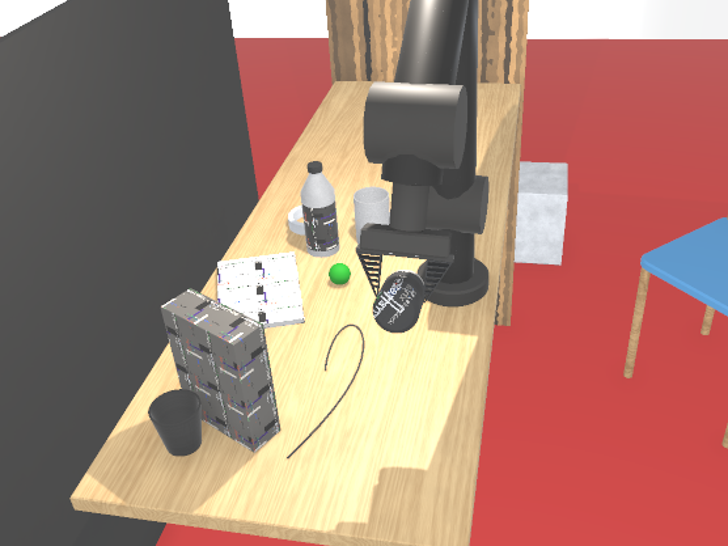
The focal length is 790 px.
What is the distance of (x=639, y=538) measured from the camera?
2079 millimetres

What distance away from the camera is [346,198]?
1.82 m

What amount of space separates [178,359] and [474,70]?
638 millimetres

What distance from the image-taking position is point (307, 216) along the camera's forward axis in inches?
61.98

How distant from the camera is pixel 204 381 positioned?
3.835 ft

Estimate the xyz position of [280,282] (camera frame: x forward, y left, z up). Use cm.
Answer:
(153.3, 16.2, -1.8)

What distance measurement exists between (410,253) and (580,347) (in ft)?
6.16

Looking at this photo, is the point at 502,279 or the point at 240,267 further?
the point at 502,279

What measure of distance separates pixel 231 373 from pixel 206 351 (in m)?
0.05

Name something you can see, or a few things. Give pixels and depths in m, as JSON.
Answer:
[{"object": "mug", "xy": [371, 207], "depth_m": 1.578}, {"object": "box", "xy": [224, 367], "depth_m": 1.107}, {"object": "cup", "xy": [176, 411], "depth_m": 1.204}]

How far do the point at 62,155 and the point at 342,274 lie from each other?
0.63 meters

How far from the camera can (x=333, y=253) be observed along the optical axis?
1.62m

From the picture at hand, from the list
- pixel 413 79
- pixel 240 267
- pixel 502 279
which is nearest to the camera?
pixel 413 79

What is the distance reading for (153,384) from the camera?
4.334ft

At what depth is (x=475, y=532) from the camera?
2.12 metres

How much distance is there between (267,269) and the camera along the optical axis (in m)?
1.57

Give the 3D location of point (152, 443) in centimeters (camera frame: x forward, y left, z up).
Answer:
(120.7, 32.6, -26.2)
